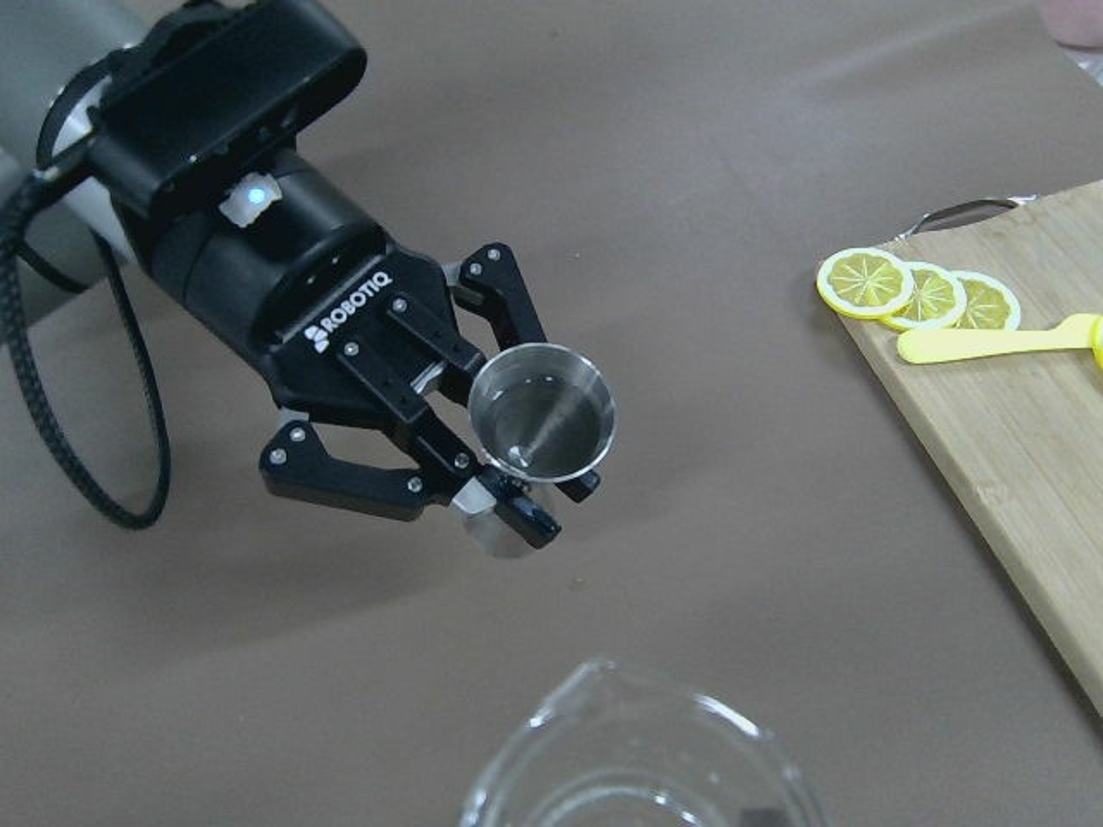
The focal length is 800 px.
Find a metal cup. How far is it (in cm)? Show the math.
Position in the image: (542, 412)
Edges: (469, 412), (614, 412)
Size in pixels = 614 - 469 = 145 px
Physical size ~ 4.8 cm
Distance from the camera = focal length * physical size / size in pixels = 800 * 4.8 / 145 = 26.5 cm
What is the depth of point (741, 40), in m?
0.697
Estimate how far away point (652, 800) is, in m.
0.375
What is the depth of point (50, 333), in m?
0.556
